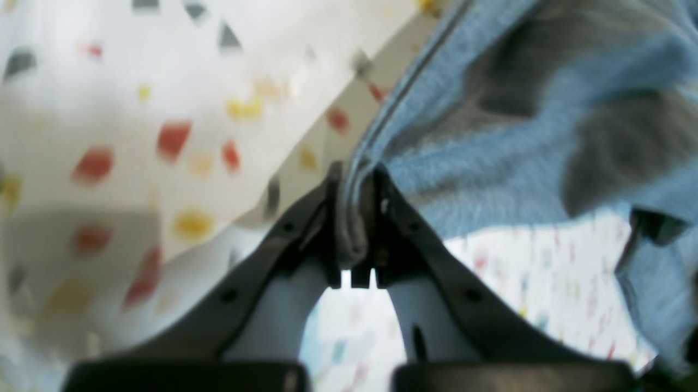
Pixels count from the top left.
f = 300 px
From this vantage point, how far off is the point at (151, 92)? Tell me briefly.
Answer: I'd estimate 9cm.
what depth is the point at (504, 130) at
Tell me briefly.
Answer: The depth is 15cm.
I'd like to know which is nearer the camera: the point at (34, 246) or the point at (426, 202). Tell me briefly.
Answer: The point at (34, 246) is nearer the lens.
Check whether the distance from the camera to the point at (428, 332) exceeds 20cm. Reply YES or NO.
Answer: NO.
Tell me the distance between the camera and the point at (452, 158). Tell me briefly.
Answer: 14cm.
